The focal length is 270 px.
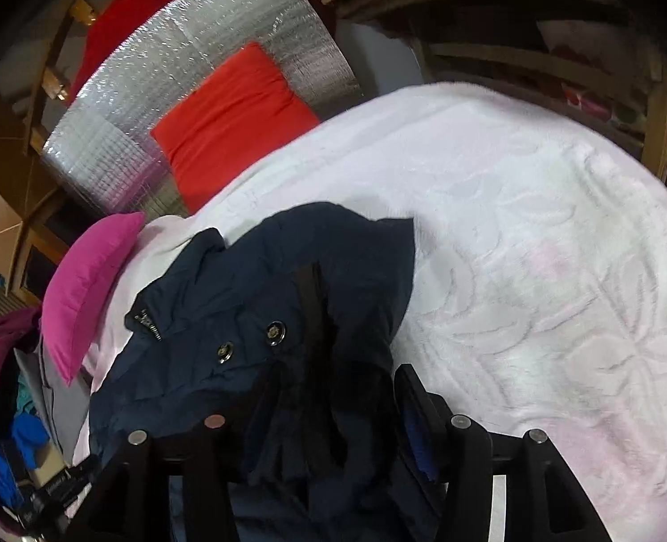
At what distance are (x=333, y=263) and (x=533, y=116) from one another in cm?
33.3

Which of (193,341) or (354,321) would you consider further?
(193,341)

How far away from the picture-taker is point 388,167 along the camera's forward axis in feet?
0.94

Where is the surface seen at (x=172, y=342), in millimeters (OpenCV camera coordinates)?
(-136, 57, 195)

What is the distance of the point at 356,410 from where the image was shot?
0.351ft

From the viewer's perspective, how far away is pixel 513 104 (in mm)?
269

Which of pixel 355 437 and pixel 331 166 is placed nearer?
pixel 355 437

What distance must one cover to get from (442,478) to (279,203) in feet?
1.14

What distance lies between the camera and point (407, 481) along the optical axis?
0.09m

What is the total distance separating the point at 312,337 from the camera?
136mm

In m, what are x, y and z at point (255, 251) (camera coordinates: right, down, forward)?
(-0.070, -0.018, 0.239)

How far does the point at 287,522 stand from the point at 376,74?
1.01 meters

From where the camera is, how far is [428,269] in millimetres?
191

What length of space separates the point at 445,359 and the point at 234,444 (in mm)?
131

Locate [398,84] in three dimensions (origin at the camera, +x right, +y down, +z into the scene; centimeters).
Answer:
(21.6, -63.5, 74.9)

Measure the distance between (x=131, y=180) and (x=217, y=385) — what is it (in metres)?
0.93

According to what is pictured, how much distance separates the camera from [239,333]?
16.6 centimetres

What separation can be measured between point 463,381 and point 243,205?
1.297 ft

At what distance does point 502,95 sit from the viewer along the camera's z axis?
294 millimetres

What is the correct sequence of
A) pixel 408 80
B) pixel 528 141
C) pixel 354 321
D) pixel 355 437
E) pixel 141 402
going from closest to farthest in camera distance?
pixel 355 437, pixel 354 321, pixel 141 402, pixel 528 141, pixel 408 80

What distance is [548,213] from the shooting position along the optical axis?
0.533 feet

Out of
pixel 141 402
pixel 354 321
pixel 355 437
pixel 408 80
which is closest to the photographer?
pixel 355 437

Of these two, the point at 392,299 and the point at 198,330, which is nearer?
the point at 392,299
